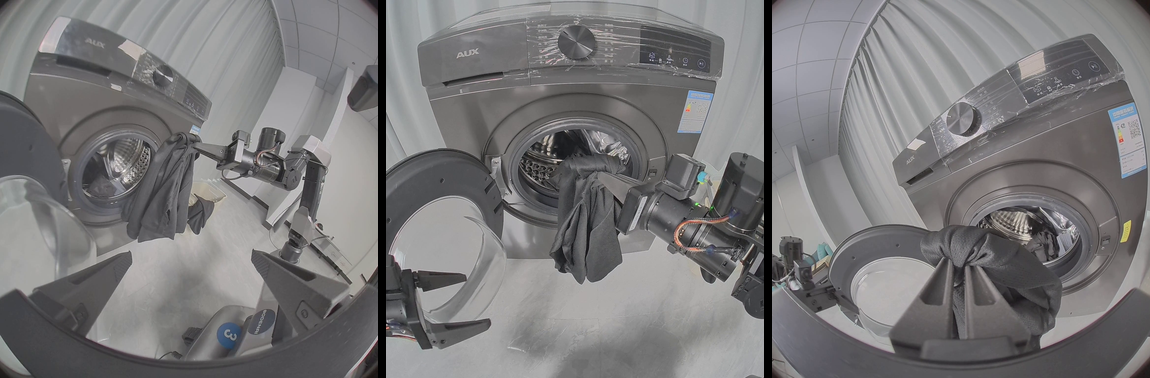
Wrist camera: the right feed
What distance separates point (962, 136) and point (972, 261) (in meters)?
0.212

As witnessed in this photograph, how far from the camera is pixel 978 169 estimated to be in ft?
0.823

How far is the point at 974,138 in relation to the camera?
0.717ft

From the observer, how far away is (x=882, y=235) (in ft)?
0.940

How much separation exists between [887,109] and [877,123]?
29.6 centimetres

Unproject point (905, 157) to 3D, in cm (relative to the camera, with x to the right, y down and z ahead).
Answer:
(-16.1, -9.1, 34.6)

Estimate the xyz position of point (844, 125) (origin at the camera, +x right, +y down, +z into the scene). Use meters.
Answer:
(-2.489, -1.373, 1.950)

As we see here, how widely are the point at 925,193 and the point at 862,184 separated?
9.463 feet

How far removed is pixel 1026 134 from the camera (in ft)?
0.595

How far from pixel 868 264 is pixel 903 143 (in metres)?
1.065

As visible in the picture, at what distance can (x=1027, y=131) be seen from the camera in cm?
17.8

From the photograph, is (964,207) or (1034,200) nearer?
(1034,200)

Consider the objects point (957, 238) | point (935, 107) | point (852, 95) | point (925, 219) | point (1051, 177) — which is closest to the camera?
point (957, 238)

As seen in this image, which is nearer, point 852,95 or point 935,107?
point 935,107

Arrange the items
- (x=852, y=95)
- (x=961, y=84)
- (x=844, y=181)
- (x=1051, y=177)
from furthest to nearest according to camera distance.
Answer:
(x=844, y=181)
(x=852, y=95)
(x=961, y=84)
(x=1051, y=177)

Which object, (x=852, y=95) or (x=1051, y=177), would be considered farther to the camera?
(x=852, y=95)

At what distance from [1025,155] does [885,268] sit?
42.1 cm

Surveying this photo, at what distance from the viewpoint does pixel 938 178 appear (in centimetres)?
31.0

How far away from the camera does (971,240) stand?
7.6cm

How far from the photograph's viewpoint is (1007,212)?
61.2 centimetres

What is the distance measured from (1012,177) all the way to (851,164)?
3.589 meters

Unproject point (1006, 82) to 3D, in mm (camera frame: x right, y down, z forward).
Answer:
(74, -171, 162)

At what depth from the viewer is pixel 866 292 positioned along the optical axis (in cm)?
24.2
